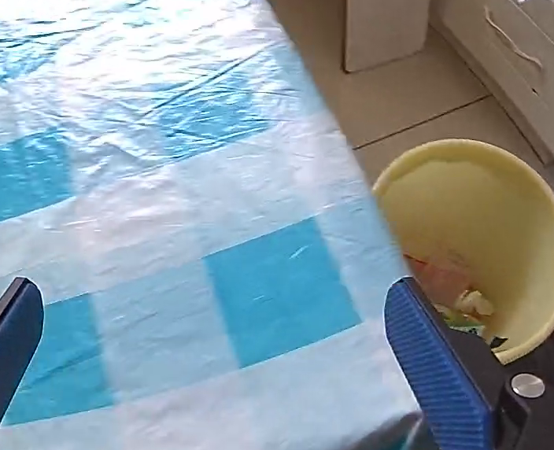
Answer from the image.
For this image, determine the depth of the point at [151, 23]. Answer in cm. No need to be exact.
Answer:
That's 30 centimeters.
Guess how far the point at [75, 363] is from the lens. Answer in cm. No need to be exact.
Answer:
Roughly 20 centimeters from the viewpoint.
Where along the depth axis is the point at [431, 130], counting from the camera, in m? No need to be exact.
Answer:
0.78 meters.
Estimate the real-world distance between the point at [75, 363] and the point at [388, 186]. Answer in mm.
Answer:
Somewhere around 342 millimeters.
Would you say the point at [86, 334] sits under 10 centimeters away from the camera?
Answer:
No.
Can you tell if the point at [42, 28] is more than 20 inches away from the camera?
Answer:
No.
